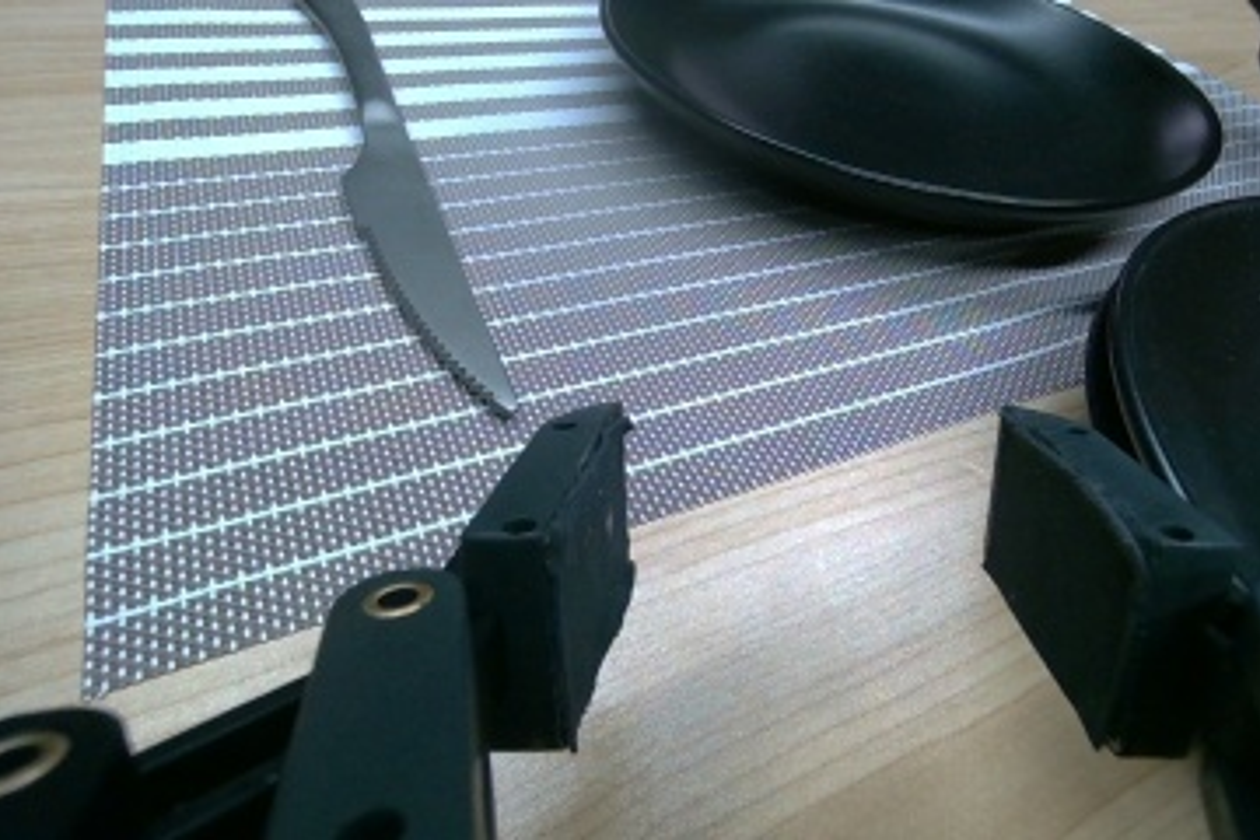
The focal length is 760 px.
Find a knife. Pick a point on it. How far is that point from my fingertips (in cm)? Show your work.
Where the fingertips would meet: pixel (801, 472), depth ≈ 11.4 cm
Knife: pixel (386, 183), depth ≈ 20.0 cm
Forward = object depth − fingertip depth = 20.0 − 11.4 = 8.6 cm
Right of the fingertips ≈ -10.2 cm
Down from the fingertips ≈ -7.1 cm
Straight-line distance = √(forward² + right² + down²) = √(8.6² + (-10.2)² + (-7.1)²) = 15.1 cm
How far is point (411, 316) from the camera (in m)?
0.168
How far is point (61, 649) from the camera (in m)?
0.111
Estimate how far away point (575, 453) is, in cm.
8.6
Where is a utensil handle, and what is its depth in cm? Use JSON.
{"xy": [351, 47], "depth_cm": 25.1}
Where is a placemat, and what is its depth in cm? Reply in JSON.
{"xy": [799, 330], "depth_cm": 18.7}
